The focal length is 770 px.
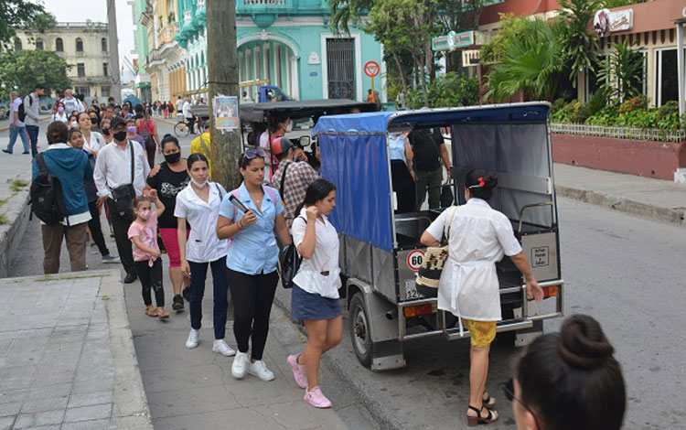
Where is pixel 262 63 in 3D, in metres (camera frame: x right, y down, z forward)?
(-4.70, -8.89, 45.22)

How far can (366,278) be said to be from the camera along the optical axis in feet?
20.5

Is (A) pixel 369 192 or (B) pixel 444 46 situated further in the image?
(B) pixel 444 46

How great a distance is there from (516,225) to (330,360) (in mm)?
2002

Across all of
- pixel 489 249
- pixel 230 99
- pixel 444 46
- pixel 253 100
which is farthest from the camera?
pixel 253 100

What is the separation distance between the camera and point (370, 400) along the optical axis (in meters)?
5.49

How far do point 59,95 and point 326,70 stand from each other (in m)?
15.7

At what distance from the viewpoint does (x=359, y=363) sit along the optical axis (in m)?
6.27

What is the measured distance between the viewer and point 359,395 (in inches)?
223

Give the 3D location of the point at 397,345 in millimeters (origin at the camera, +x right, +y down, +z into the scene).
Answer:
(424, 1015, 5992)

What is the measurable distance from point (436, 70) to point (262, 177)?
2721cm

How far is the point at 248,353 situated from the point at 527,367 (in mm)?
4803

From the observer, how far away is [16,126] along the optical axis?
21.1 metres

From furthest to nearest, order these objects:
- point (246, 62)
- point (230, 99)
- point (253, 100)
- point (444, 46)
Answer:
point (246, 62) → point (253, 100) → point (444, 46) → point (230, 99)

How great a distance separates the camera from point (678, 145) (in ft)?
46.2

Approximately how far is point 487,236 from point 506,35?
1789 cm

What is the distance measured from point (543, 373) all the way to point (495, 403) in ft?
11.7

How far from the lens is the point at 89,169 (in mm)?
8758

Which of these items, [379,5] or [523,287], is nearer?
[523,287]

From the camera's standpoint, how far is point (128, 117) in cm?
1454

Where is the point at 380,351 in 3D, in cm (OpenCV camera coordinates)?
(29, 105, 594)

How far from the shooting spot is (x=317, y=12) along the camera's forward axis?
1540 inches

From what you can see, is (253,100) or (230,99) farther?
(253,100)
